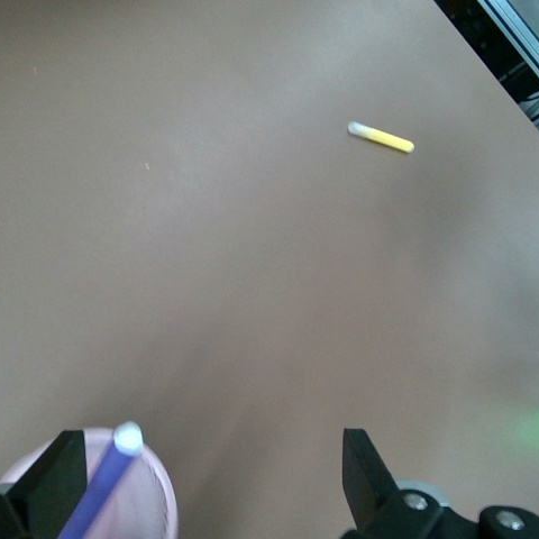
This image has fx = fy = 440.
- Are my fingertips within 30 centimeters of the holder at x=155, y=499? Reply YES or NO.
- YES
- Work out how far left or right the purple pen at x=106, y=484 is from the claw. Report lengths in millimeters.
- Left by 53 millimeters
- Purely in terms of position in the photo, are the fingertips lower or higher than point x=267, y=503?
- Higher
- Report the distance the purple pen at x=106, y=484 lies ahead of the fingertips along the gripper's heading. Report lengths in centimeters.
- Approx. 3.2 centimeters
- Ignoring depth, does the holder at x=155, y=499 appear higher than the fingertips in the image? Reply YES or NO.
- NO
